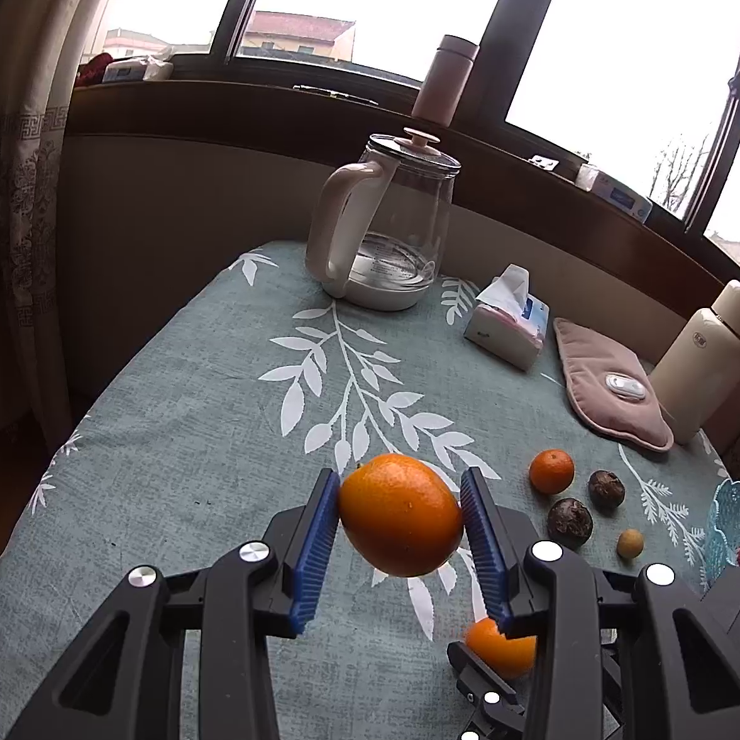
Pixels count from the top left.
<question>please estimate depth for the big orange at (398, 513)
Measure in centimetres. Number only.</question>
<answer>11</answer>
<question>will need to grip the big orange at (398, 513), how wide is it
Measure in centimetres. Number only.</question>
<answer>3</answer>
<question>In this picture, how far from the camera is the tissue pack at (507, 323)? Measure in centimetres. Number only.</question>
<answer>44</answer>
